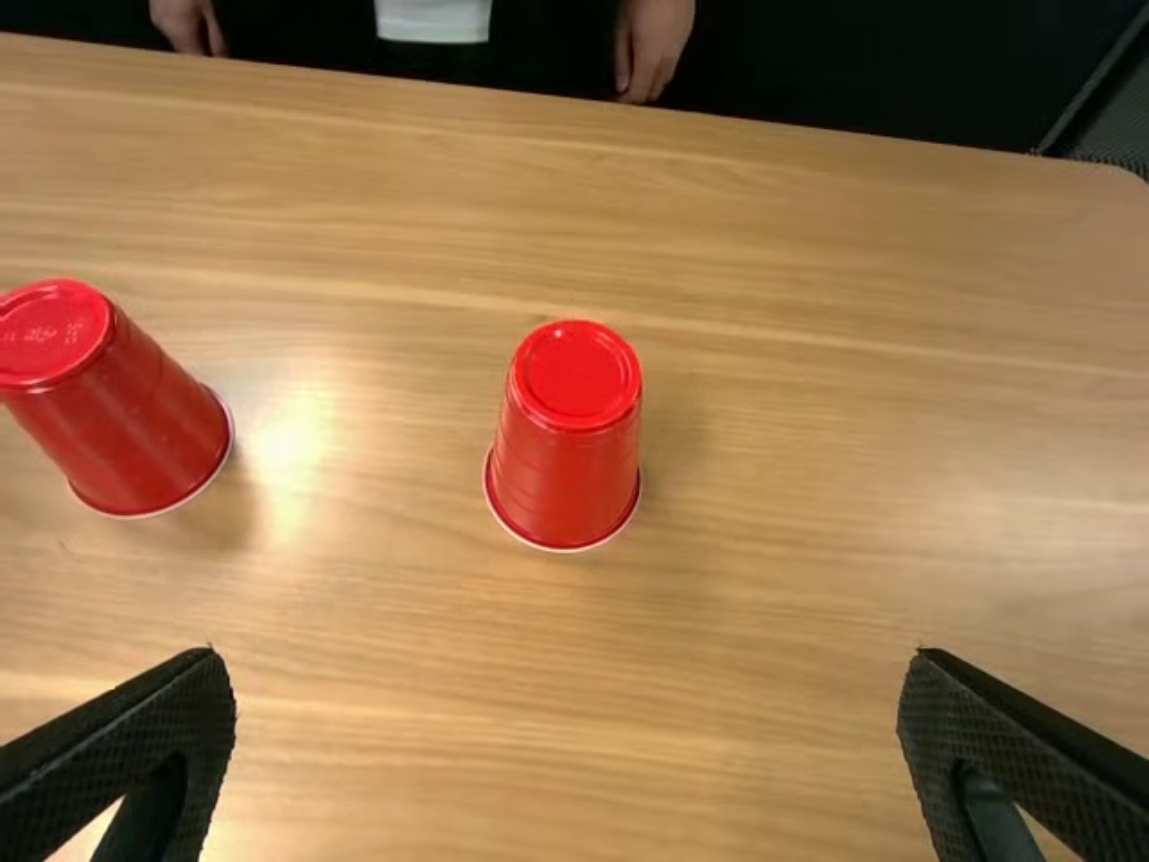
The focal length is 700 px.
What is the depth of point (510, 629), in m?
0.381
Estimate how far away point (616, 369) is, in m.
0.329
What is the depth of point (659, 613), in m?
0.391
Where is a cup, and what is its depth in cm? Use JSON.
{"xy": [137, 435], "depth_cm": 35.8}
